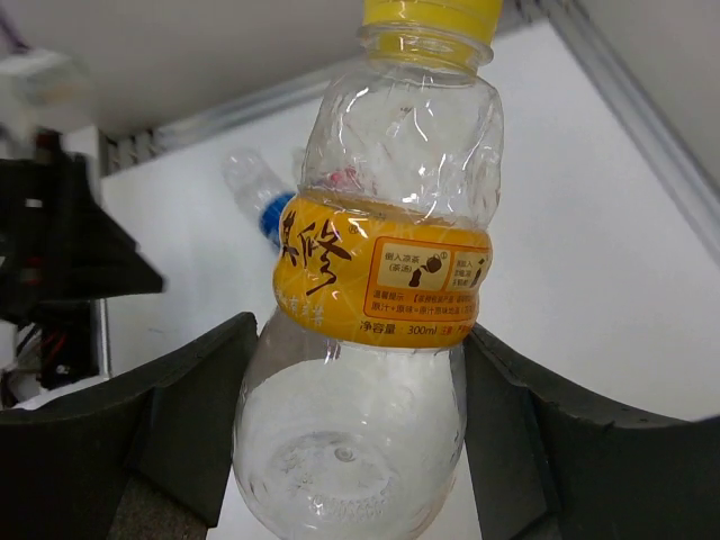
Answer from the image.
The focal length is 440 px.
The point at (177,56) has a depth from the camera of 62 centimetres.
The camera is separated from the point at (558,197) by 53 centimetres.
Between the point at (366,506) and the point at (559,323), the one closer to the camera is the point at (366,506).
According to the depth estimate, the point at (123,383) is 9 centimetres from the camera.
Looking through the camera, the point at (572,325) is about 47 centimetres away.
